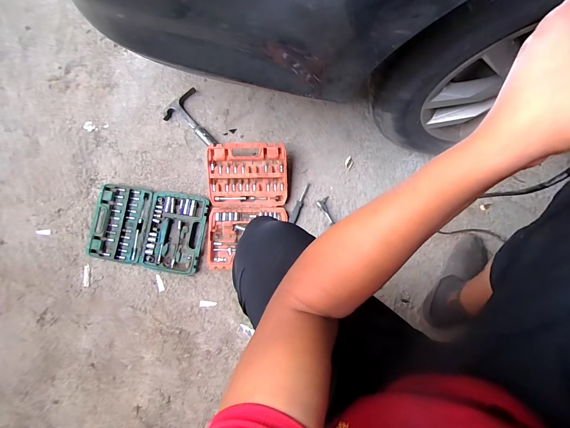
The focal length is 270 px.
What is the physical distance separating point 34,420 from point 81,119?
1044 millimetres

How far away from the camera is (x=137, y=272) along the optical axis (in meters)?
0.92

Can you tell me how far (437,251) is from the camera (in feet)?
2.72

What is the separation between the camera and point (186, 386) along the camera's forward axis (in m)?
0.86

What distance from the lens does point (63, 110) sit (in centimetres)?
103.4

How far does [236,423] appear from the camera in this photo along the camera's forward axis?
225 millimetres

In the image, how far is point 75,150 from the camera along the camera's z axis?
3.419 feet

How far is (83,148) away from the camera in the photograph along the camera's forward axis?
1.03 meters

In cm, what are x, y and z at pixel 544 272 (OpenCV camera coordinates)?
(37.7, 8.4, 39.9)

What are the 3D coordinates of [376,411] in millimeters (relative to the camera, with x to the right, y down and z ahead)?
(96, 208, 289)

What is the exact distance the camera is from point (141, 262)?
913mm

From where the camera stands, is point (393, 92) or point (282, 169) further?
point (282, 169)

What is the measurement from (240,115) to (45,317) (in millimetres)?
959

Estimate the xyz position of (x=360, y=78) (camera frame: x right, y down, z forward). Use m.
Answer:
(0.121, -0.216, 0.436)

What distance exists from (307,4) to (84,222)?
1024 millimetres

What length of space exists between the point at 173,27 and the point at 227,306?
0.74m

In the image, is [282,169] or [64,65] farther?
[64,65]

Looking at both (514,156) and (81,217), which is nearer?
(514,156)

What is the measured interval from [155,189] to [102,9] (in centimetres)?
55.4

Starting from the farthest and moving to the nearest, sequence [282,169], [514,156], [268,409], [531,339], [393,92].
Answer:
[282,169] > [393,92] > [531,339] > [268,409] > [514,156]

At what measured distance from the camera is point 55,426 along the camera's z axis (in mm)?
878

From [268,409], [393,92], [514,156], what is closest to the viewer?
[514,156]

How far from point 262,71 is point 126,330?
887mm
